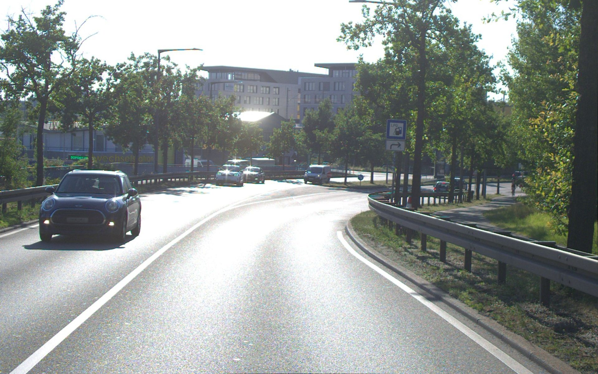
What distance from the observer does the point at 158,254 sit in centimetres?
1854

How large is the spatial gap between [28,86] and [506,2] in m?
25.3

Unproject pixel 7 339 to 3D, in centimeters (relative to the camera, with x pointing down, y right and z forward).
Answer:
(140, -261, 960)

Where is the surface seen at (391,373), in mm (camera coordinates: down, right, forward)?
(1442, 720, 8151)

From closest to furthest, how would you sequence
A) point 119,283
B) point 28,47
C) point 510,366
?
point 510,366
point 119,283
point 28,47

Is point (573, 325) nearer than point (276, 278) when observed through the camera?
Yes

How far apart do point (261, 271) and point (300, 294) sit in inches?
130

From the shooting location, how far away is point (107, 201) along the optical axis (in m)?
21.9

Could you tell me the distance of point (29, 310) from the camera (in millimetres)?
11424

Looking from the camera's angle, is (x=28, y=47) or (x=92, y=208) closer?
(x=92, y=208)

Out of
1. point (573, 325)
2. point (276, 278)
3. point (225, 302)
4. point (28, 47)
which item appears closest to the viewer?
point (573, 325)

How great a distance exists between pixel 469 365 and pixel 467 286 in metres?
4.93

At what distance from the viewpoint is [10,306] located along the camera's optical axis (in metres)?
11.6

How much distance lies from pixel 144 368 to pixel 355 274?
7.84 m

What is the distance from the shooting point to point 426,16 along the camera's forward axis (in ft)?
79.5

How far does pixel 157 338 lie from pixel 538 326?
352 cm

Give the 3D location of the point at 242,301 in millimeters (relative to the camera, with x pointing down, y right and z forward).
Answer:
(1359, -634, 12374)

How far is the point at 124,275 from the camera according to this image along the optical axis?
1497 centimetres

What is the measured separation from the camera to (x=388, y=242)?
70.0 ft

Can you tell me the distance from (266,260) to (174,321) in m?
7.15

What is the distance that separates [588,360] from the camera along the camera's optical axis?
8.32 m

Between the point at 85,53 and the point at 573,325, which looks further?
the point at 85,53

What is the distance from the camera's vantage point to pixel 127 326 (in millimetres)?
10356
